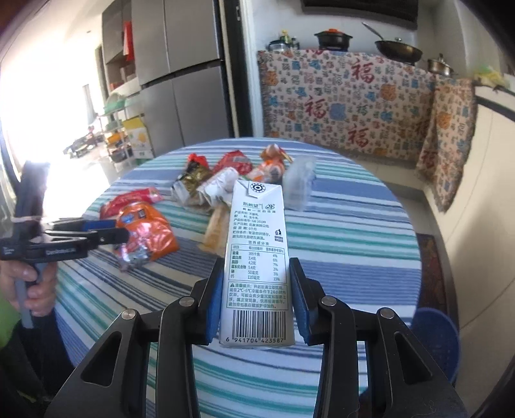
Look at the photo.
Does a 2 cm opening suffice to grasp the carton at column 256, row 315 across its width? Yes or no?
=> no
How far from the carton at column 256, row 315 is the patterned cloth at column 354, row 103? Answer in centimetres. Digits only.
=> 99.1
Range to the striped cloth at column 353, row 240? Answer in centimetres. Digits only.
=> 21.6
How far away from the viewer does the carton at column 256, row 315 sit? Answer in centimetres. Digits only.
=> 9.0
